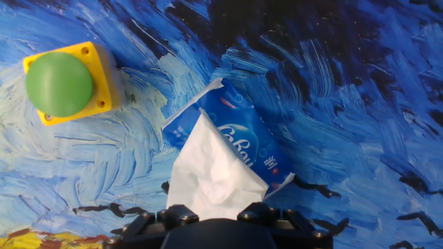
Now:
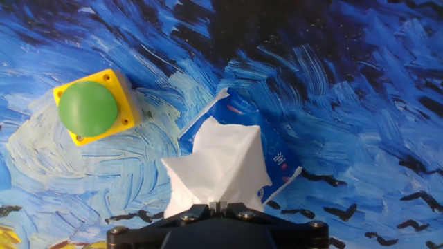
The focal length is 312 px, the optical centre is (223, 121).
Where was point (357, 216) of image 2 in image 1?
[348, 232]
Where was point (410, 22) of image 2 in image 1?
[431, 27]
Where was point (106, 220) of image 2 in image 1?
[74, 210]
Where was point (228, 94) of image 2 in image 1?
[222, 85]
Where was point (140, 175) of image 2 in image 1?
[115, 164]
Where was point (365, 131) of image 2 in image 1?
[368, 141]
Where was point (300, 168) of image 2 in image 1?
[292, 175]
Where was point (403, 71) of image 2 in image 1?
[416, 80]
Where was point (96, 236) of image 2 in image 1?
[61, 226]
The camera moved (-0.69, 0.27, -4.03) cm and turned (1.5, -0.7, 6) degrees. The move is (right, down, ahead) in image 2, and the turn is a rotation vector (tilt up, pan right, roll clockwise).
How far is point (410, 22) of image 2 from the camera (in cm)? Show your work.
Same point in image 1: (431, 27)
Lens distortion: small
Without the rotation = (431, 27) rotated by (-1.5, 0.7, -6) degrees = (424, 14)
Shift in x = 424 - 410 = 14 px
Pixels from centre = 424 - 223 = 201 px
Depth = (focal length · move right - pixels from centre · move ahead) / shift = (312 · (-0.69) - 201 · (-4.03)) / 14 = (-215.28 - (-810.03)) / 14 = 594.75 / 14 = 42.5 cm
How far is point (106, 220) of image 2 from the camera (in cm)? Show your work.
Same point in image 1: (74, 210)
Lens distortion: small
Without the rotation = (74, 210) rotated by (-1.5, 0.7, -6) degrees = (88, 233)
Shift in x = 88 - 106 = -18 px
Pixels from centre = 88 - 223 = -135 px
Depth = (focal length · move right - pixels from centre · move ahead) / shift = (312 · (-0.69) - (-135) · (-4.03)) / (-18) = (-215.28 - 544.05) / (-18) = -759.33 / (-18) = 42.2 cm
